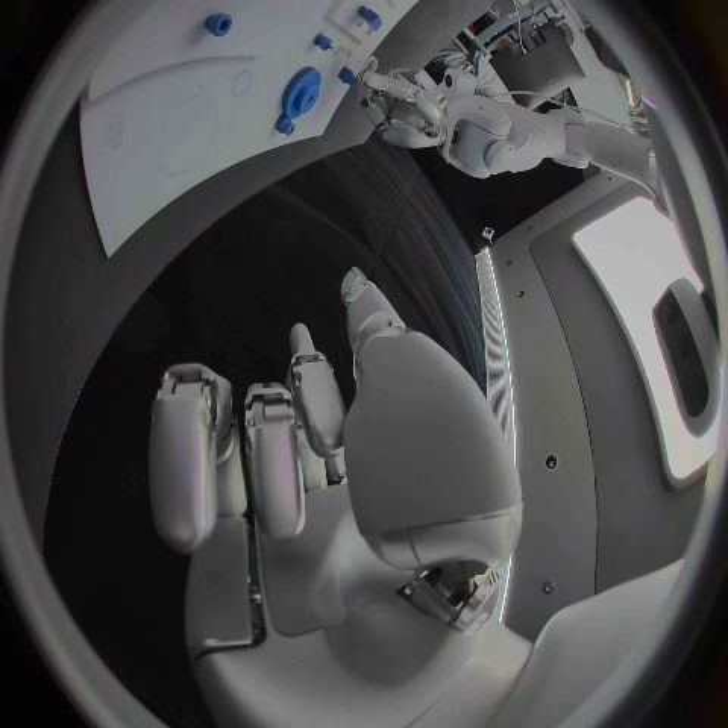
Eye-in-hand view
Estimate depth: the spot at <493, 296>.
About 1.97 m.
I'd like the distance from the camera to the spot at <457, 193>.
About 2.25 m.
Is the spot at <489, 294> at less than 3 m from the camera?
Yes.
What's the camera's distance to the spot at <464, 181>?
About 2.11 m.
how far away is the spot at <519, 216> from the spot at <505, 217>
About 0.21 m.
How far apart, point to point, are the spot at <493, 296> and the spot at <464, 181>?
About 1.36 m.
